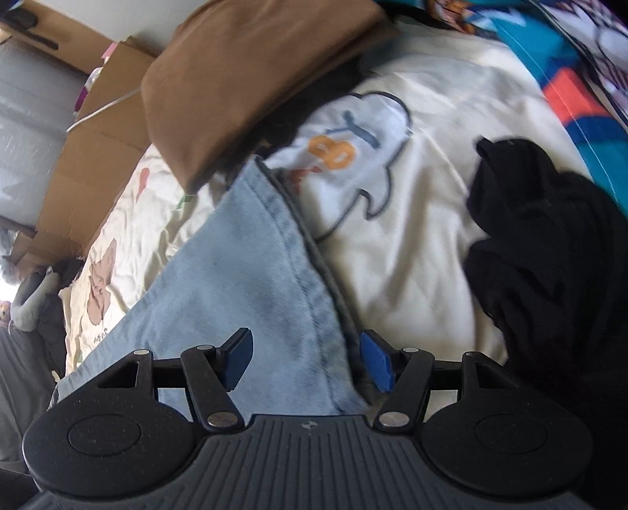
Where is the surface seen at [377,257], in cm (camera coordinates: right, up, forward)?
(4.4, 0.9, 18.8)

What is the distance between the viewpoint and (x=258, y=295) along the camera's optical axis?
0.727 ft

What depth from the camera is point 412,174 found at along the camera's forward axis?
0.590 feet

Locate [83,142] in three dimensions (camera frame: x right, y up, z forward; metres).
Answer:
(-0.540, 0.305, 0.498)

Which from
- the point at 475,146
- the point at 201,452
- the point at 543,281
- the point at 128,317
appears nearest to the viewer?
the point at 201,452

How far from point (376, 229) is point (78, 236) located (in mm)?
1024

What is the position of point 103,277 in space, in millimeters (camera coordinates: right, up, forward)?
(-442, -16, 520)

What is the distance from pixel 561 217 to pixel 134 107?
0.69 meters

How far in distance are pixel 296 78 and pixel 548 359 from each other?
0.26 metres

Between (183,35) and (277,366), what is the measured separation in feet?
1.44

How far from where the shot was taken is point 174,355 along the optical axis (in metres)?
0.28

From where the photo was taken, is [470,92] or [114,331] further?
[114,331]

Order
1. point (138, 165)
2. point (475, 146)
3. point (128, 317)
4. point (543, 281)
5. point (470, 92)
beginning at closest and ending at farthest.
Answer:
point (543, 281) → point (475, 146) → point (470, 92) → point (128, 317) → point (138, 165)

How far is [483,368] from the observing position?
0.08m

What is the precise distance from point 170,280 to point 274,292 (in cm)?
16.8

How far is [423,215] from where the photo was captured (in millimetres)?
177

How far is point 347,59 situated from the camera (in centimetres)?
20.5

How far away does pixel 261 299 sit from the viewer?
0.22 metres

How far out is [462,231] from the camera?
16.0cm

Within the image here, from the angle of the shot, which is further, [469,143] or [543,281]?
[469,143]

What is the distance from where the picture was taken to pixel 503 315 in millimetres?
127

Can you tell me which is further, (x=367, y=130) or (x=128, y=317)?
(x=128, y=317)

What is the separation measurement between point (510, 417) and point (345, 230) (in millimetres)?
168
